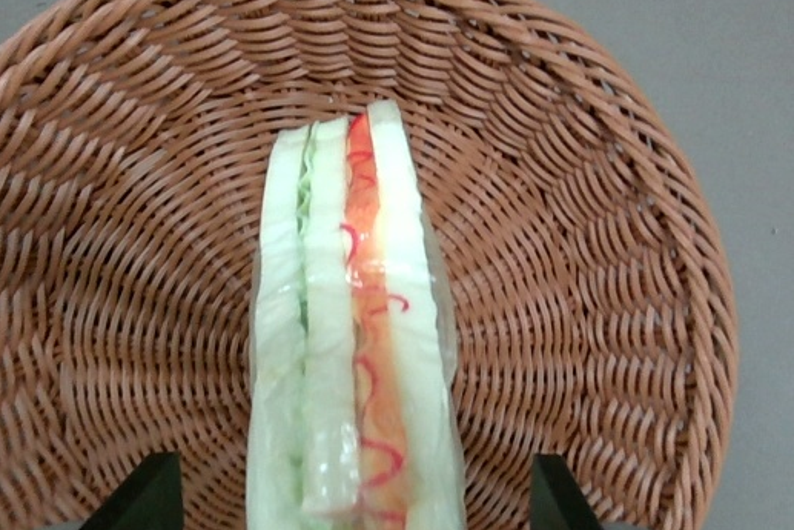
The sandwich at (353, 358) stays where it is. Does the basket at (94, 205) need to be moved left or right to reach it?
Answer:
right
Take the basket at (94, 205) as the reference point: in the frame, is the sandwich at (353, 358) up or down from it?
Answer:
down
Determine whether a 4.5 cm forward translation of the gripper moves the fingertips beyond the point level with the basket at (94, 205). Answer yes or no.
Answer:
no
The sandwich at (353, 358) is the goal; which way does the basket at (94, 205) move relative to the camera: farther or closer?
Answer:
closer
